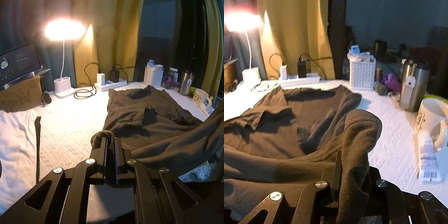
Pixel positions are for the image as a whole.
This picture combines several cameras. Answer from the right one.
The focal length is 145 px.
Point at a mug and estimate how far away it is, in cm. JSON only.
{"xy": [437, 123], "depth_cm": 29.7}
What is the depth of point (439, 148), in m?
0.276
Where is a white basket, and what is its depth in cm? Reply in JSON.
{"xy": [362, 73], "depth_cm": 53.2}
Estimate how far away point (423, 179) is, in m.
0.241
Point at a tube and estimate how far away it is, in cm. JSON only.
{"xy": [429, 158], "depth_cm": 26.4}
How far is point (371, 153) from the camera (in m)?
0.308
